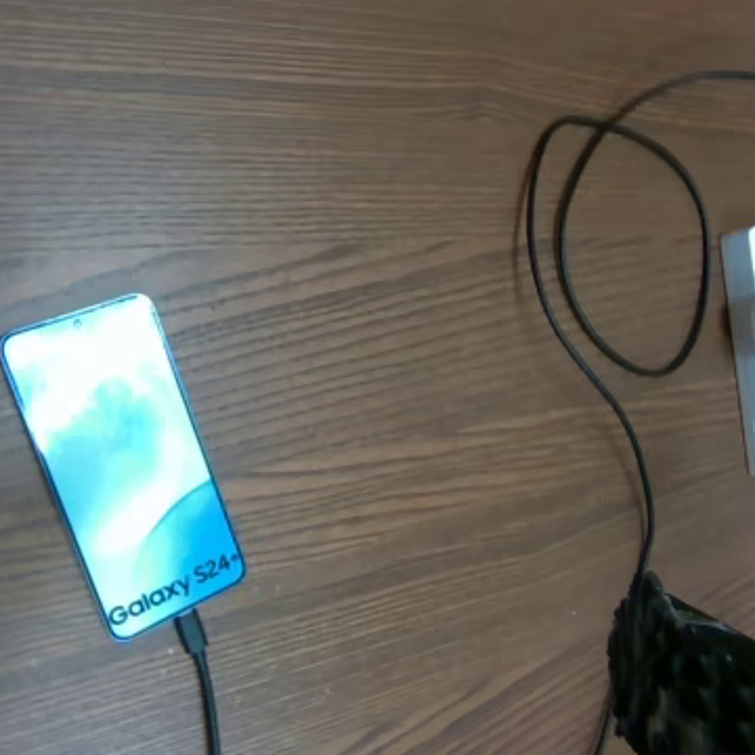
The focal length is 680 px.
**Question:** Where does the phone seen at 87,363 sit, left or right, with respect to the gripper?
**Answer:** left

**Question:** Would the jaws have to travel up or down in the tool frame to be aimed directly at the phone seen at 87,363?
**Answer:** down

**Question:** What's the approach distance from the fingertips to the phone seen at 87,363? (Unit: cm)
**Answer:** 22.4

